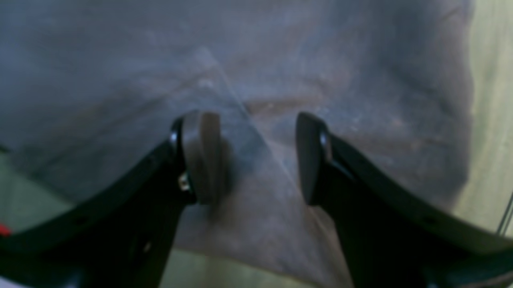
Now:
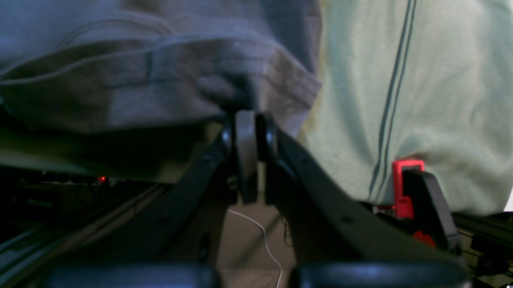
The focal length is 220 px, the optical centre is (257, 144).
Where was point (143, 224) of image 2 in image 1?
on the gripper
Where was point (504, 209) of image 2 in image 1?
out of view
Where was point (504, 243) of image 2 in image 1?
out of view
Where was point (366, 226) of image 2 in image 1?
on the gripper
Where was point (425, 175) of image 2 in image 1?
out of view
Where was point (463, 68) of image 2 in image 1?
out of view
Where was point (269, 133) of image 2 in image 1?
on the gripper
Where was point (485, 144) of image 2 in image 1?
out of view
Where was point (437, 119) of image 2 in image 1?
out of view
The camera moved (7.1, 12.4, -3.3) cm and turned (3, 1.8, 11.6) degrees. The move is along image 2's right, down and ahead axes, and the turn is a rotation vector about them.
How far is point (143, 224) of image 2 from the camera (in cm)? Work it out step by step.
Same point in image 1: it moves with the camera, so can't triangulate
Depth by eye ≈ 5.5 cm
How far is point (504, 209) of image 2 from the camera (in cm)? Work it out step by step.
Same point in image 1: out of view, so can't triangulate
Depth by eye ≈ 23.5 cm
